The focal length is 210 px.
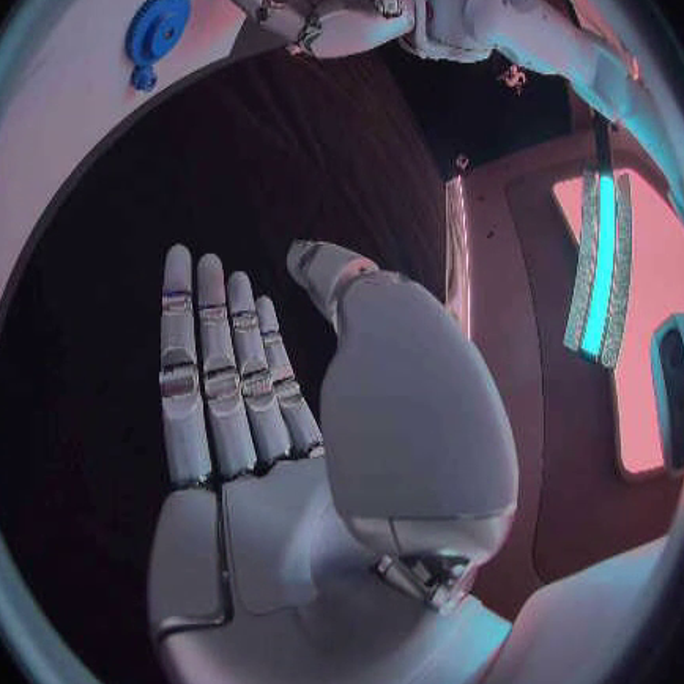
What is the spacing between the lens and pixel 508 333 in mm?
1501

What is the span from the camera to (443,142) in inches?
79.70

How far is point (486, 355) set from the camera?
5.259ft

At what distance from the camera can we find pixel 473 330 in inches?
69.40

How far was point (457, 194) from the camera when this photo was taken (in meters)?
2.27

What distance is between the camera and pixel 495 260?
1728 millimetres
